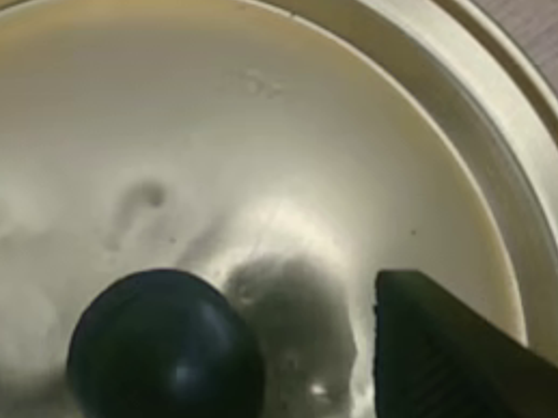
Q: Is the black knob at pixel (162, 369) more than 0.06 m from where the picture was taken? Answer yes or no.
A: Yes.
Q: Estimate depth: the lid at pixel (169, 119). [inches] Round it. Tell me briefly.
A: The lid at pixel (169, 119) lies at roughly 6 in from the camera.
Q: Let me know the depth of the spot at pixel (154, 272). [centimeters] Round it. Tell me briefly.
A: The distance between the lens and the spot at pixel (154, 272) is 13 cm.
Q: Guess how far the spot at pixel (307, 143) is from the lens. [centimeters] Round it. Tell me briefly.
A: From where the picture was taken, the spot at pixel (307, 143) is about 15 cm away.
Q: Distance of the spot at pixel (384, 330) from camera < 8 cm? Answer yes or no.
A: No.
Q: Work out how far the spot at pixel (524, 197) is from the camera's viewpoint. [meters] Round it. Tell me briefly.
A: The spot at pixel (524, 197) is at a depth of 0.16 m.
